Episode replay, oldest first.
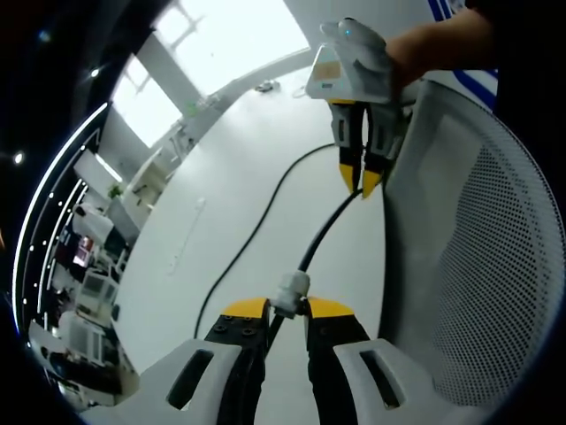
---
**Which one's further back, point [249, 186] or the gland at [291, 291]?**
Point [249, 186]

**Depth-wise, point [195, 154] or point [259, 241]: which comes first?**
Point [259, 241]

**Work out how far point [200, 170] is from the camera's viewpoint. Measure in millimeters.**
852mm

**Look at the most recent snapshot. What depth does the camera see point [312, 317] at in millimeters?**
84mm

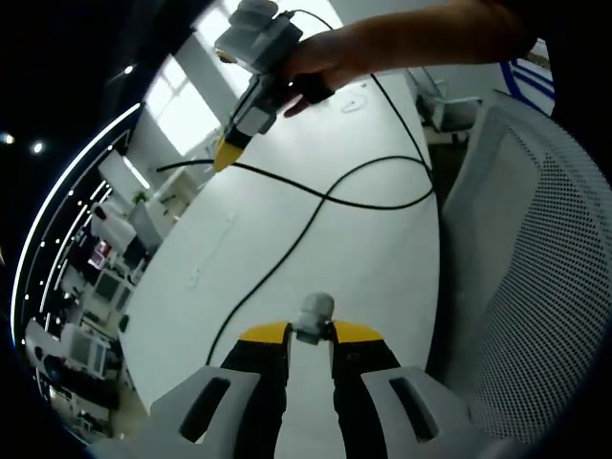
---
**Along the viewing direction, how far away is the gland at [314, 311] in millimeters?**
113mm

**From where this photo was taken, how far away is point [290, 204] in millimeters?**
532mm

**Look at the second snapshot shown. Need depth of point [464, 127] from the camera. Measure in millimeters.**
874mm

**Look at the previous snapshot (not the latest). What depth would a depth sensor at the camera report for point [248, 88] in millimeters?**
1996mm

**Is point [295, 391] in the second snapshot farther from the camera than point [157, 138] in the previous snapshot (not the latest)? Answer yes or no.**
No

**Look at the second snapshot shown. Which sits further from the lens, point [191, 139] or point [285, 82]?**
Point [191, 139]

